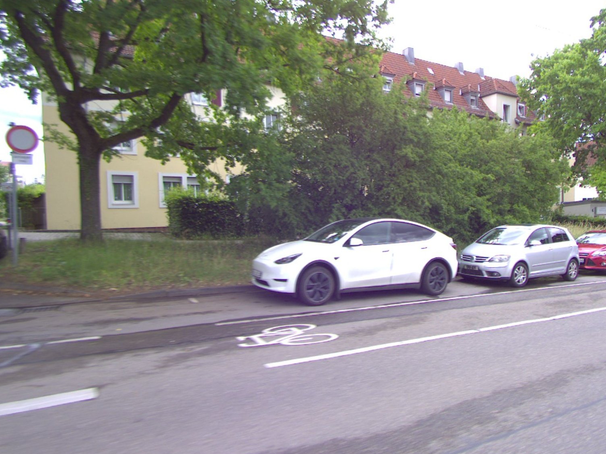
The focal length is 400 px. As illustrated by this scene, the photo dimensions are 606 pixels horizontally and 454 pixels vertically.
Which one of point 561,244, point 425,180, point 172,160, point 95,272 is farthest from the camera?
point 172,160

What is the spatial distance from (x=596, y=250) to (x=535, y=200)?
3.87 metres

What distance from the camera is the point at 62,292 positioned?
25.9 feet

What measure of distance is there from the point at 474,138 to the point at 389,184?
232 inches

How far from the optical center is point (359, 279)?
7662 millimetres

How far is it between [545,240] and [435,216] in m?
4.03

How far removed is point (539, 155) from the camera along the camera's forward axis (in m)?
14.6

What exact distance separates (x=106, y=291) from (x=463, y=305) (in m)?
6.74

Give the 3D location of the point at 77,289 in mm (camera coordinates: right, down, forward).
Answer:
(-4267, 1133, 7956)

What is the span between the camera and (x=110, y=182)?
73.3 feet

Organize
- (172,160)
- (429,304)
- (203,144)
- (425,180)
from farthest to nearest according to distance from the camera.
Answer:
(172,160) > (203,144) > (425,180) > (429,304)

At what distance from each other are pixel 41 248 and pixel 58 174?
36.0ft

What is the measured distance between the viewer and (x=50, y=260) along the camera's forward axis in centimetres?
968

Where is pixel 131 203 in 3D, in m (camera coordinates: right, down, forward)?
(-9.28, -1.21, 22.54)

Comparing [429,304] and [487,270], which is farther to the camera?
[487,270]

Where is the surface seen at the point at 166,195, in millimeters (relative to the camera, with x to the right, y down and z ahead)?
(-6450, -1456, 19496)

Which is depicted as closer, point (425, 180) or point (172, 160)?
point (425, 180)

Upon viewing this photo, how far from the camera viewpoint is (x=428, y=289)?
329 inches

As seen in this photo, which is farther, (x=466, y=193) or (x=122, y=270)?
(x=466, y=193)

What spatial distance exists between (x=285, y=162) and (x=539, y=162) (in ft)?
33.9

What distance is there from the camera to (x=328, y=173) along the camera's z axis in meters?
11.8

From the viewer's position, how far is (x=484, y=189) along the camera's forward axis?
1494 cm

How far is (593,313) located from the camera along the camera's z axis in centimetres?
661
